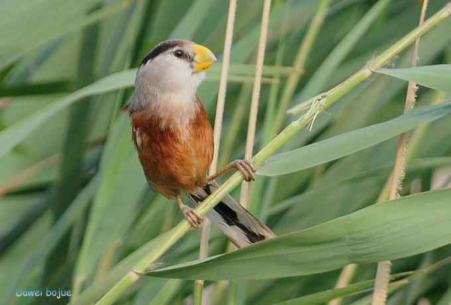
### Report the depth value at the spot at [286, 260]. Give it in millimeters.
509 millimeters

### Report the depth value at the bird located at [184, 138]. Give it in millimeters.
681 millimeters

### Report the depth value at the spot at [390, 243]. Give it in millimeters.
501 millimeters

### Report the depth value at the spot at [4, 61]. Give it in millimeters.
648 millimeters

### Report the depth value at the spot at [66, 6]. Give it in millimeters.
635 millimeters

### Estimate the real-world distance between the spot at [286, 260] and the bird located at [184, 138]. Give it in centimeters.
18.8 centimeters

